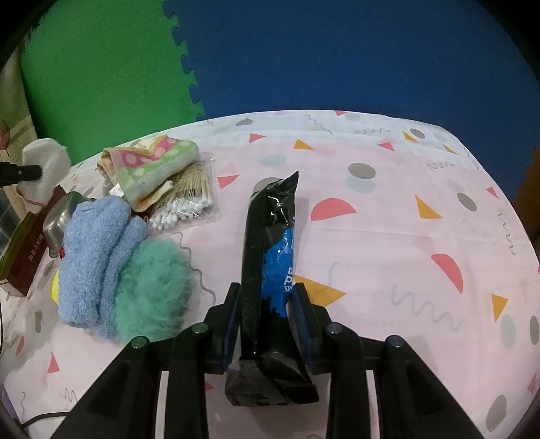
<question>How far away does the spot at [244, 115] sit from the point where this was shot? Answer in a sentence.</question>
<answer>I'd say 350 millimetres.</answer>
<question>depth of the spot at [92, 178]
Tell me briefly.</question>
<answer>329 millimetres.</answer>
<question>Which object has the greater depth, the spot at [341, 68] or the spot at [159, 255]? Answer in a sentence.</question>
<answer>The spot at [341, 68] is further.</answer>
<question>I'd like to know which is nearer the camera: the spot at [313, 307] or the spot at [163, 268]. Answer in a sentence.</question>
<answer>The closer one is the spot at [313, 307].</answer>
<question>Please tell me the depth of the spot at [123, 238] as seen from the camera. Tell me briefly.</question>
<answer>Somewhere near 128 millimetres.</answer>
